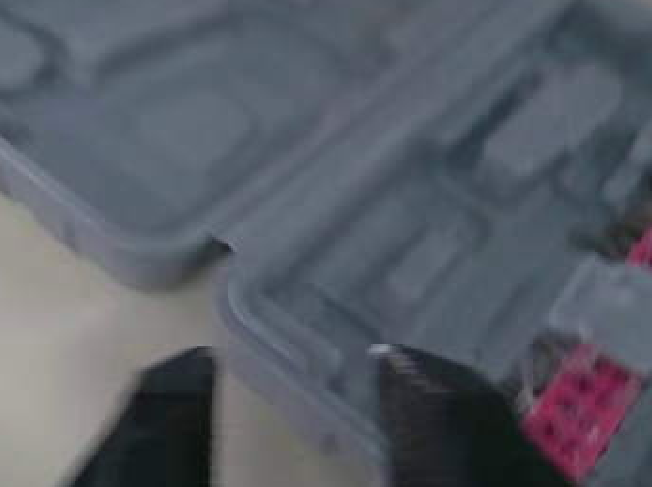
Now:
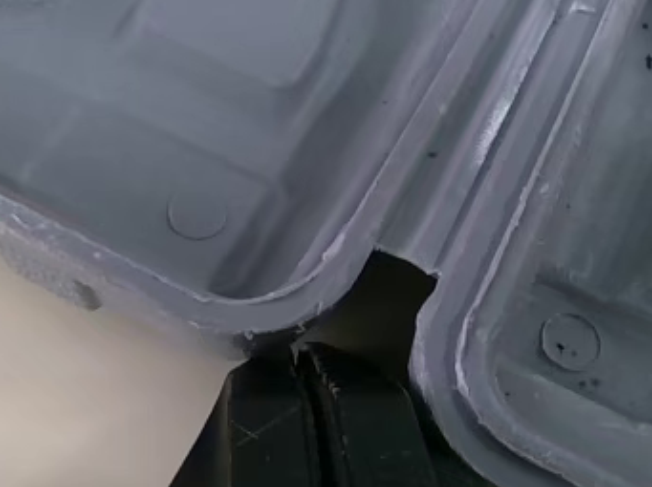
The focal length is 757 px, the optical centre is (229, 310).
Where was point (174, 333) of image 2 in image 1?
moved
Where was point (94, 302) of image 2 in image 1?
moved
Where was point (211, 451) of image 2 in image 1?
on the gripper
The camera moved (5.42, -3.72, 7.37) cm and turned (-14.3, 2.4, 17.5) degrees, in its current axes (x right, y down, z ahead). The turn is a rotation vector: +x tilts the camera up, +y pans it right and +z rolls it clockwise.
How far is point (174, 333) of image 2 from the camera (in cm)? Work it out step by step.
In image 1: it moved, so can't triangulate
Depth by eye ≈ 8.1 cm
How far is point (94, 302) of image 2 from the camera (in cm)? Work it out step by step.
In image 1: it moved, so can't triangulate
Depth by eye ≈ 9.0 cm
